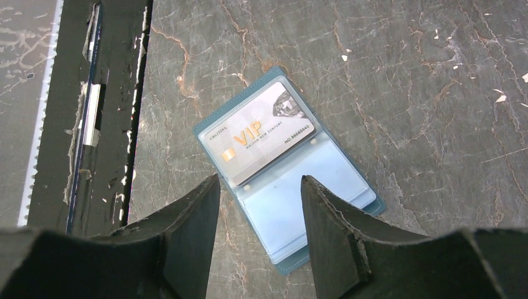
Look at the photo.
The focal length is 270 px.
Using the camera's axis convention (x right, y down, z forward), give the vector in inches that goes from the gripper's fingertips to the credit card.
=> (0.3, -1.5, 3.4)
